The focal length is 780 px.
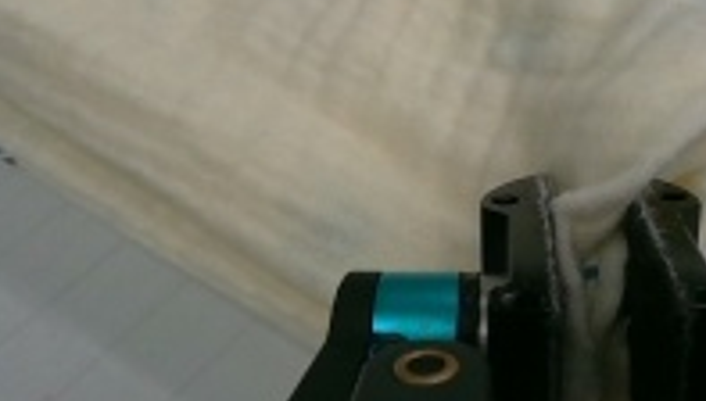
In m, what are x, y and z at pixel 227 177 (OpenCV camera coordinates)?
(-0.017, -0.003, 0.113)

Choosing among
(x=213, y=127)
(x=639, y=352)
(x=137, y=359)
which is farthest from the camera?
(x=137, y=359)

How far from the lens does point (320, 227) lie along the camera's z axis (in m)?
0.109

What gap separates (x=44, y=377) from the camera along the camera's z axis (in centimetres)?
17.1

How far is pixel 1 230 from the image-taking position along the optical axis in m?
0.196

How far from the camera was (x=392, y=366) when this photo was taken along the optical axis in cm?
7.0

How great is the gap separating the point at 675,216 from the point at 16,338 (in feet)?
0.471

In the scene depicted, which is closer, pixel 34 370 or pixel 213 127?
pixel 213 127

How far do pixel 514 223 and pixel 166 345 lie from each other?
0.105 metres

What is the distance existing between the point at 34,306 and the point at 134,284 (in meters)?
0.021

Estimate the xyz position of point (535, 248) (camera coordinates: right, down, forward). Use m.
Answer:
(0.020, 0.005, 0.082)

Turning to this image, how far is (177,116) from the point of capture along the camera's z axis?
116mm

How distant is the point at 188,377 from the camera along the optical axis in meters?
0.165

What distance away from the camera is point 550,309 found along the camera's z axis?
7.5 centimetres

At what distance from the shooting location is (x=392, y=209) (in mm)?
108

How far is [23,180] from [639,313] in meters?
0.164

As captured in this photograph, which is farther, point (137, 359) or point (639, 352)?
point (137, 359)

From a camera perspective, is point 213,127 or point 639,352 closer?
point 639,352

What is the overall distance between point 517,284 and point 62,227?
0.143 meters

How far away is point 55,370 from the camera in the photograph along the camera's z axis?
6.75 inches

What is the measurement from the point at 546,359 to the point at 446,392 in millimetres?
15

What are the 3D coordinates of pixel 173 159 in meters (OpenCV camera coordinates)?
(-0.024, -0.006, 0.117)

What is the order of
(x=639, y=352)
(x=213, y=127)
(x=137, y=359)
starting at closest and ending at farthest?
(x=639, y=352), (x=213, y=127), (x=137, y=359)
